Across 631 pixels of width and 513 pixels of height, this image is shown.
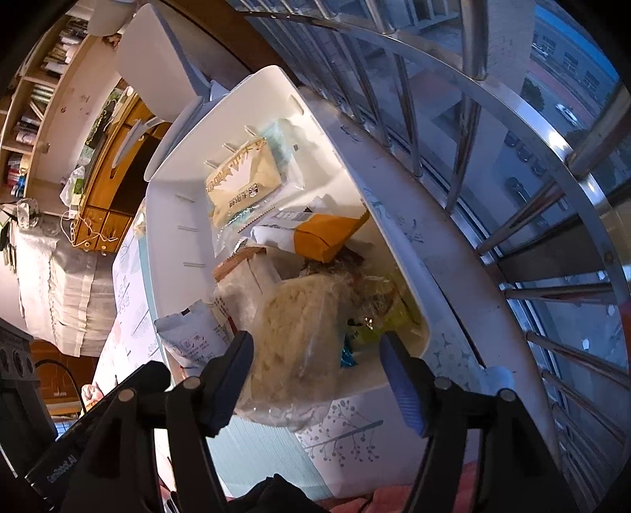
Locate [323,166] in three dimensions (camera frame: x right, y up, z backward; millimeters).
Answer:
(8, 115, -249)

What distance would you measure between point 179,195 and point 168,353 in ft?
0.77

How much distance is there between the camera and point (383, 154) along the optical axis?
576 mm

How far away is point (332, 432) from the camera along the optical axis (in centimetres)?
21.9

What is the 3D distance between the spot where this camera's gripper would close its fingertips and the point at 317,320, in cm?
1.2

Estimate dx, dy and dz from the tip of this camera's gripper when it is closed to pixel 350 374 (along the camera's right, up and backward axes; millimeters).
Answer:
(25, -40, -38)

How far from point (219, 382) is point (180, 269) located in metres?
0.25

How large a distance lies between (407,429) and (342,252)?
184mm

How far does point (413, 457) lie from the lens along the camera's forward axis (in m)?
0.18

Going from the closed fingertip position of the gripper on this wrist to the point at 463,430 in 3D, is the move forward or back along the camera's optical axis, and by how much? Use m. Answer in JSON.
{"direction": "back", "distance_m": 0.079}

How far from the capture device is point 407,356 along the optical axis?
9.1cm

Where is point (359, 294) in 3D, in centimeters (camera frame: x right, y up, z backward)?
(3.4, -1.8, -19.0)

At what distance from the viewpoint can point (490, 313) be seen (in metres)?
0.43

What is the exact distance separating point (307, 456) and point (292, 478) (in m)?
0.06

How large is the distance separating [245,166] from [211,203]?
0.325 ft

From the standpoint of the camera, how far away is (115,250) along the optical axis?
115.1 centimetres

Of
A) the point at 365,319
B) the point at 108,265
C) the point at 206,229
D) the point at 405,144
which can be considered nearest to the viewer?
the point at 365,319

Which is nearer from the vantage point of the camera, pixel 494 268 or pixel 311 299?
pixel 311 299

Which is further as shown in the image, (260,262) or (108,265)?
(108,265)

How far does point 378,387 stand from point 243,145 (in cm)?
29.2

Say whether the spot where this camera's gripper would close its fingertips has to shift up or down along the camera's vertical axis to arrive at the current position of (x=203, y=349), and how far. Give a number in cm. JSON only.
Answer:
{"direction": "down", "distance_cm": 3.1}

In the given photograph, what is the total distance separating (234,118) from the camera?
24.5 cm

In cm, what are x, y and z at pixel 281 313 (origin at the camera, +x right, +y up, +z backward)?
(-2.2, -2.7, -15.4)

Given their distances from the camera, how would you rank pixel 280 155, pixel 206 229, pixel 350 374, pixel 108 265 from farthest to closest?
pixel 108 265
pixel 206 229
pixel 280 155
pixel 350 374

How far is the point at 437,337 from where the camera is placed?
18.7 cm

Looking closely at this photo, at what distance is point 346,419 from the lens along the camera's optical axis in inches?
8.43

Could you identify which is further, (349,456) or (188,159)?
(188,159)
